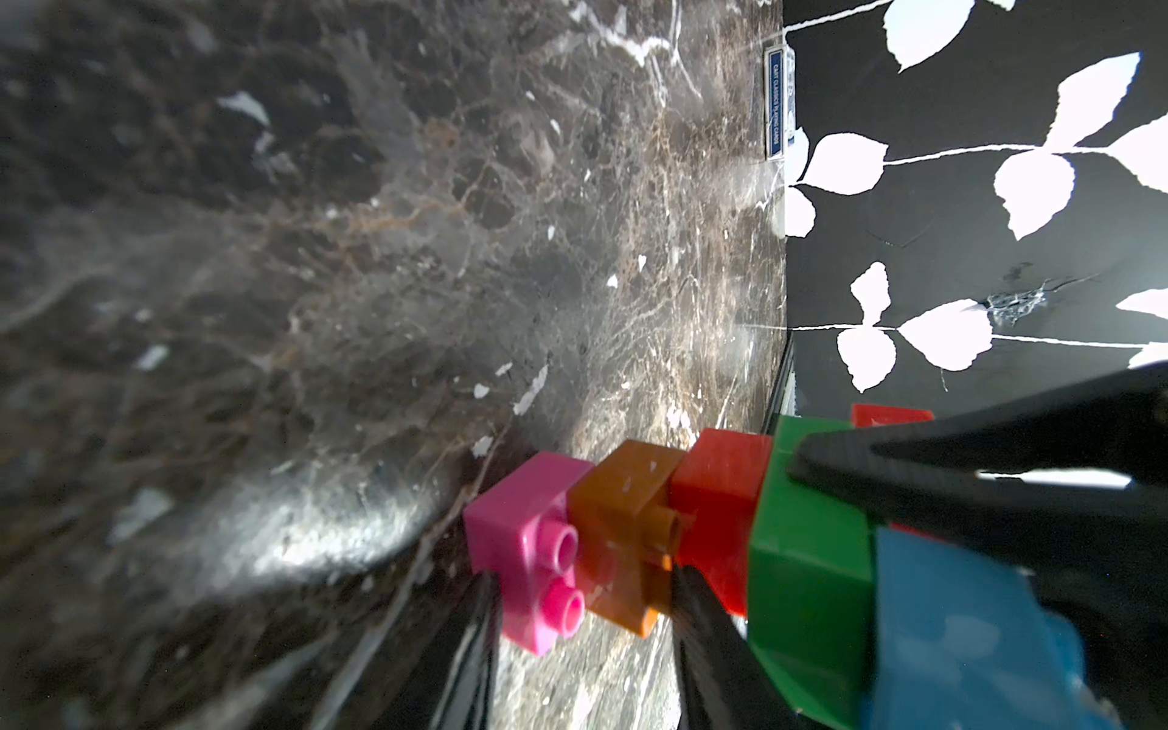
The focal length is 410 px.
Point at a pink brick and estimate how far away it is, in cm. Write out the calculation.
Pixel: (521, 536)
Opposite edges: (469, 549), (575, 555)
Size in pixels = √((575 - 469)² + (555 - 549)²) = 106 px
True size ≈ 2.5 cm
Depth = focal length · true size / size in pixels = 410 · 2.5 / 106 = 9.7 cm
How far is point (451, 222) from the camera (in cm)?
9.2
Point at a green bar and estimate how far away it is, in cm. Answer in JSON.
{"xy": [809, 581], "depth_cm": 6.7}
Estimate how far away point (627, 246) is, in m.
0.17
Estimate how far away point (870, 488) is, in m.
0.08
